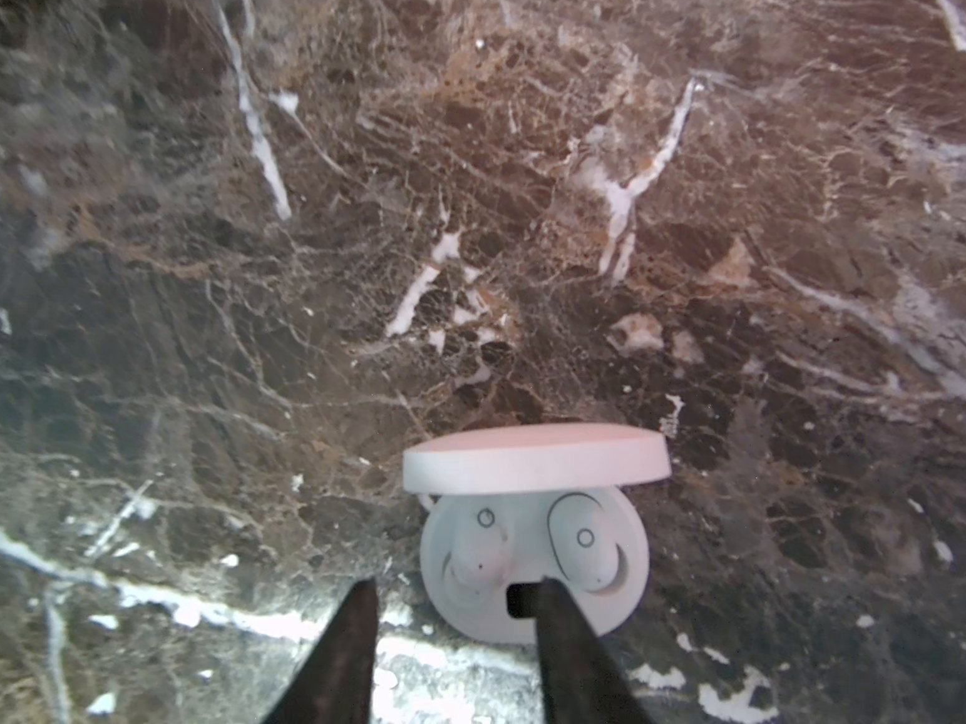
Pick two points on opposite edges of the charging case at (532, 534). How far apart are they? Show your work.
Actual size ≈ 5.9 cm
Edge pixels: (420, 545), (642, 524)
Size in the image = √((642 − 420)² + (545 − 524)²) = 223 px
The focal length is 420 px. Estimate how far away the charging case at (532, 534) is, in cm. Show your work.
Distance from the camera = focal length × actual size ÷ size in the image = 420 × 5.9 ÷ 223 = 11.1 cm
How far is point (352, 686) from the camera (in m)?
0.07
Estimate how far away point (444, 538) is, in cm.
10.9
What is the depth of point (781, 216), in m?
0.14
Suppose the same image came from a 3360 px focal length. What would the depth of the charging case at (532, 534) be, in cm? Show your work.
Distance from the camera = focal length × actual size ÷ size in the image = 3360 × 5.9 ÷ 223 = 88.9 cm
